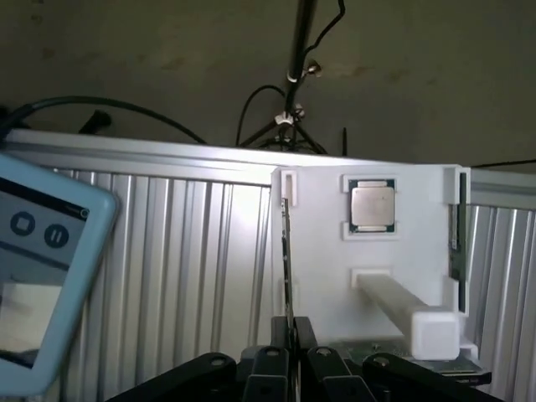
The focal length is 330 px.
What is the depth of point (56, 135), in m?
0.34
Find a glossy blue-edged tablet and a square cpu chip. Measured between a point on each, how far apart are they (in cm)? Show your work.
Glossy blue-edged tablet: at (56, 218), depth ~ 31.6 cm
Square cpu chip: at (371, 196), depth ~ 32.2 cm
Gap in the image plane ~ 30.7 cm
Depth gap = 32.2 - 31.6 = 0.6 cm
Distance = sqrt(gap in the image plane**2 + depth gap**2) = sqrt(30.7**2 + 0.6**2) = 30.7 cm
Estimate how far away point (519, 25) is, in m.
1.18
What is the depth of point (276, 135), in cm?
99.1
